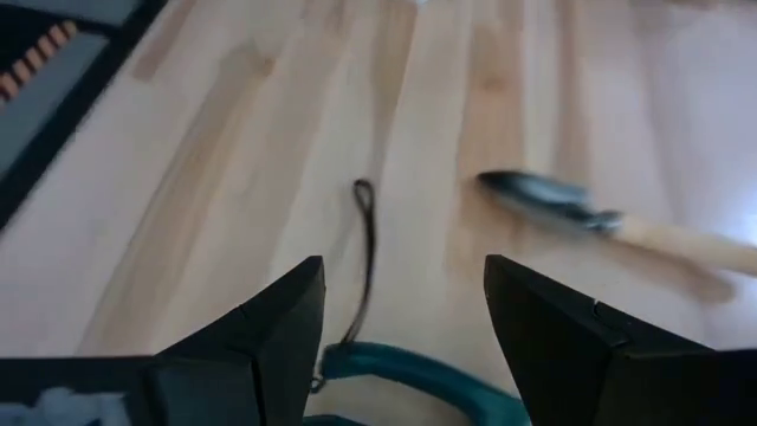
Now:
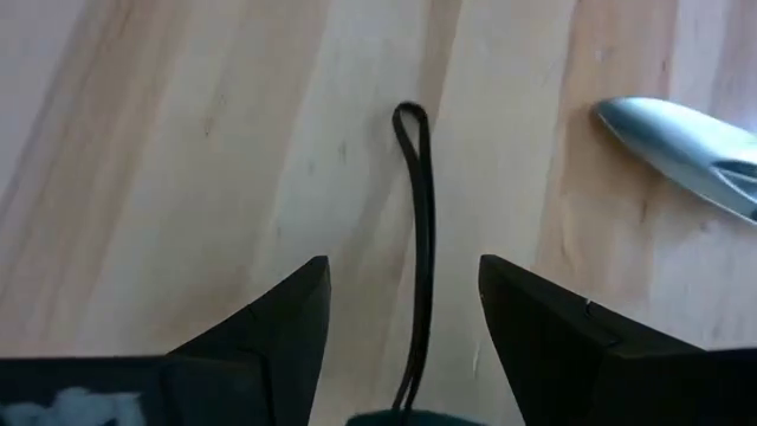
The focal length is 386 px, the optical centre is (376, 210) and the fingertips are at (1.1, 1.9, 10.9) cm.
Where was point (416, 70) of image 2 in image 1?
[367, 161]
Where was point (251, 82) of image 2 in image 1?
[270, 171]
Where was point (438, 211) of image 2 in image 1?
[380, 242]
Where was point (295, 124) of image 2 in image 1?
[294, 193]
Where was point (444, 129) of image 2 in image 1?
[384, 193]
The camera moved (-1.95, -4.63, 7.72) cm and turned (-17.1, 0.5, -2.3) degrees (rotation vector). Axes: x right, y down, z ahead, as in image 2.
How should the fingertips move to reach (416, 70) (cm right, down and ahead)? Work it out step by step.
Match in image 1: (367, 161)
Lens distortion: small
Corrected for the turn = (367, 161) rotated by (17.1, -0.5, 2.3) degrees = (367, 35)
Shift in x = 367 - 416 = -49 px
Pixels from centre = 367 - 376 = -9 px
Depth = (focal length * move right - pixels from centre * move ahead) / shift = (386 * (-1.95) - (-9) * 7.72) / (-49) = (-752.7 - (-69.48)) / (-49) = -683.22 / (-49) = 13.9 cm
Right of the camera = (x - centre x) * depth / focal length = (416 - 376) * 13.9 / 386 = 1.4 cm
Down from the camera = (y - centre y) * depth / focal length = (70 - 210) * 13.9 / 386 = -5.0 cm
From the fingertips = (right, down, depth) - fingertips = (1.4, -5.0, 13.9) - (1.1, 1.9, 10.9) = (0.3, -6.9, 3.0) cm
Would closing now pinch that exact spot? no
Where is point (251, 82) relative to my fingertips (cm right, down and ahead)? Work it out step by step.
Match in image 1: (270, 171)
Lens distortion: small
Corrected for the turn = (270, 171) rotated by (17.1, -0.5, 2.3) degrees = (262, 42)
Shift in y = 42 - 82 = -40 px
Pixels from centre = 42 - 210 = -168 px
Depth = (focal length * move down - pixels from centre * move ahead) / shift = (386 * (-4.63) - (-168) * 7.72) / (-40) = (-1787.18 - (-1296.96)) / (-40) = -490.22 / (-40) = 12.3 cm
Right of the camera = (x - centre x) * depth / focal length = (251 - 376) * 12.3 / 386 = -4.0 cm
Down from the camera = (y - centre y) * depth / focal length = (82 - 210) * 12.3 / 386 = -4.1 cm
From the fingertips = (right, down, depth) - fingertips = (-4.0, -4.1, 12.3) - (1.1, 1.9, 10.9) = (-5.1, -6.0, 1.4) cm
Would closing now pinch that exact spot? no
